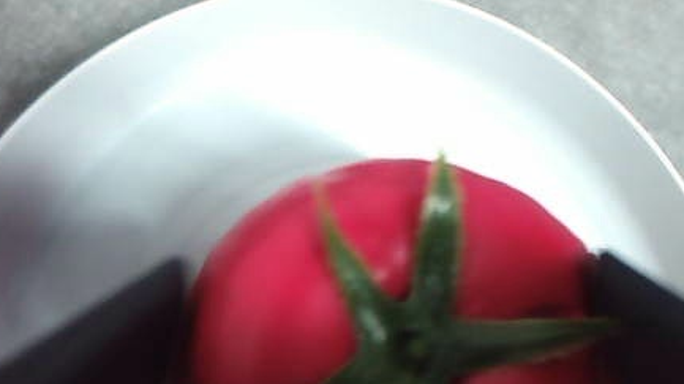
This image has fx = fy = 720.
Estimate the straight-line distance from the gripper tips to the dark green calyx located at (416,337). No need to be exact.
2 cm
